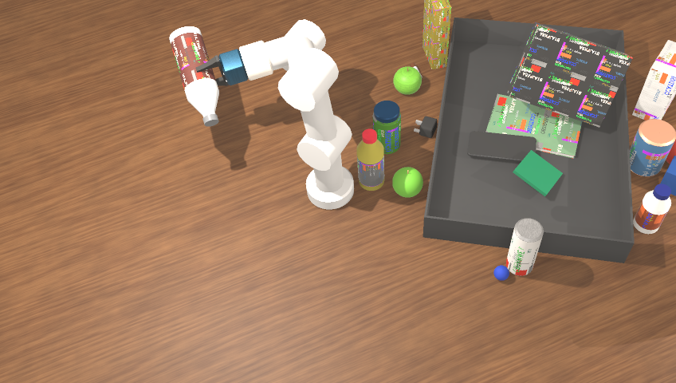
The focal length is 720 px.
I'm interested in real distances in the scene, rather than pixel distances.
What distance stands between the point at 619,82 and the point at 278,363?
933 mm

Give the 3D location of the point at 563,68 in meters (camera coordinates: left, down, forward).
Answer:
(-0.486, -0.266, 1.544)

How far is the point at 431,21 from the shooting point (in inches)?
65.85

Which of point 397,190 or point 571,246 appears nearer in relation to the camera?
point 571,246

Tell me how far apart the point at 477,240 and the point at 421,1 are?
30.37 inches

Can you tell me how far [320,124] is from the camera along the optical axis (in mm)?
1357

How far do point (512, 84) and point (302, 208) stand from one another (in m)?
0.542

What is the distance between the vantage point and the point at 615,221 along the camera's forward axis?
147.6 centimetres

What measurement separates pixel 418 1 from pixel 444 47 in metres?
0.268

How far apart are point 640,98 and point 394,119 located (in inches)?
22.07

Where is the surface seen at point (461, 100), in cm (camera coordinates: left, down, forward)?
(-29.3, -21.7, 170.1)

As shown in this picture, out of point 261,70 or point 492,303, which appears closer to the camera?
point 492,303

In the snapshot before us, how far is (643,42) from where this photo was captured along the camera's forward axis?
1.778 meters

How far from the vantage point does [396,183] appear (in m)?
1.515

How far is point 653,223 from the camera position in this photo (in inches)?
56.06

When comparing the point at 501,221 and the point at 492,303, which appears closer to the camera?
the point at 492,303

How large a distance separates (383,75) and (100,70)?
730 millimetres

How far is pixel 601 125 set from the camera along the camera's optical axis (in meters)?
1.627

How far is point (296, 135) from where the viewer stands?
5.492 feet

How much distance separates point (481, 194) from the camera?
60.54 inches

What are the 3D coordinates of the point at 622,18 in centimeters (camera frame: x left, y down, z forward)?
(-73.0, -44.2, 183.3)
